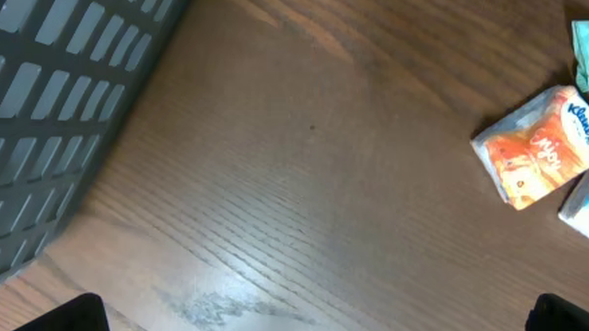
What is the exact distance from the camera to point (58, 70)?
0.206 meters

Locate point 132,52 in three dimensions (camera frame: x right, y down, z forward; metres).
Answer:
(-0.098, -0.068, 0.267)

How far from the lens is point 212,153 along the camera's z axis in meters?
0.322

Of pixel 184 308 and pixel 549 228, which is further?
pixel 184 308

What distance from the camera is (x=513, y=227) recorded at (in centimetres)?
30.1

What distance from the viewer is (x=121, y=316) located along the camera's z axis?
0.333 meters

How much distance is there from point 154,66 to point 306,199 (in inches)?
5.83

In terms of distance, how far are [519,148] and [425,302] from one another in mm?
126

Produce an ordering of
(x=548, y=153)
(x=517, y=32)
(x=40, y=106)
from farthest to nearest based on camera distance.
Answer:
(x=517, y=32) → (x=548, y=153) → (x=40, y=106)

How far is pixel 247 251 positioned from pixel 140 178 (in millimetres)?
96

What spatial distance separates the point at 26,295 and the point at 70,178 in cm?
12.5

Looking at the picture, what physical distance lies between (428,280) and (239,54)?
0.213 metres

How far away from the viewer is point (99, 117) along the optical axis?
27.2 cm

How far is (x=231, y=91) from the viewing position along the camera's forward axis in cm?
32.0

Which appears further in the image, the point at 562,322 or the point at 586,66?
the point at 586,66

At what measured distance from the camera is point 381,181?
12.20 inches

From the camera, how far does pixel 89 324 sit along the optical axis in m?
0.090

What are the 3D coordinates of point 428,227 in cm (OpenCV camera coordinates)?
(9.6, 4.4, 30.7)

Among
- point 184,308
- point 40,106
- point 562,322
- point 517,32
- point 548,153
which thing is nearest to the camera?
point 562,322

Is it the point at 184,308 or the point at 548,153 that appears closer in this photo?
the point at 548,153

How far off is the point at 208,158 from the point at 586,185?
0.850 feet

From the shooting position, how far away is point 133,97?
1.044 ft

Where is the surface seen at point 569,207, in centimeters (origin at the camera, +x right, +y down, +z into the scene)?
(18.3, 2.8, 28.0)
